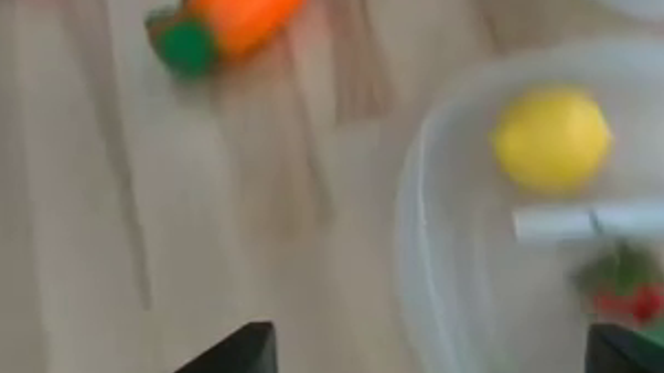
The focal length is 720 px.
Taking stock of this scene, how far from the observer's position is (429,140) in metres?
0.281

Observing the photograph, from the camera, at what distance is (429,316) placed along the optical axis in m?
0.257

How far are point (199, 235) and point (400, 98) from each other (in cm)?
11.3

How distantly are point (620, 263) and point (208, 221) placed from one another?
18.2cm

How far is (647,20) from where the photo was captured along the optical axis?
1.149 feet

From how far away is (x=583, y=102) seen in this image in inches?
11.50

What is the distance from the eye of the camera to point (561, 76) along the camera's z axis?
0.294 meters

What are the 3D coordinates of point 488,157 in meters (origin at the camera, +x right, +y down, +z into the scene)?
(0.072, -0.013, 0.323)

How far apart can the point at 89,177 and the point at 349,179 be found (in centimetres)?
12.0

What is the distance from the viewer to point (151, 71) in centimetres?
36.2

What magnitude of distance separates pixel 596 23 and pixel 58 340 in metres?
0.291

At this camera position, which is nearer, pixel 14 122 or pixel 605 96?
pixel 605 96

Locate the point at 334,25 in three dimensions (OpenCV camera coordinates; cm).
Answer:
(0.2, -8.0, 36.5)

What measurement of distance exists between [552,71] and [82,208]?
0.708 ft

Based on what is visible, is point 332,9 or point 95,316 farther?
point 332,9

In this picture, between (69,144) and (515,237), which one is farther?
(69,144)

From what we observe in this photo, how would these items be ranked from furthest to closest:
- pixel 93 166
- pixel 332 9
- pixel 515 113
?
pixel 332 9 → pixel 93 166 → pixel 515 113

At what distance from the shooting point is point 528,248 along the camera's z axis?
30.6cm

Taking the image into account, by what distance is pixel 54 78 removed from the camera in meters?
0.364

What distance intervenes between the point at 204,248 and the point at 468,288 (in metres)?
0.117

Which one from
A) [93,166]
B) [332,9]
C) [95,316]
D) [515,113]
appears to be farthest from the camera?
[332,9]

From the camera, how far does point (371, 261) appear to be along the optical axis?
0.312 meters

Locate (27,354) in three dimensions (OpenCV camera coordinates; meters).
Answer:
(-0.128, 0.071, 0.308)
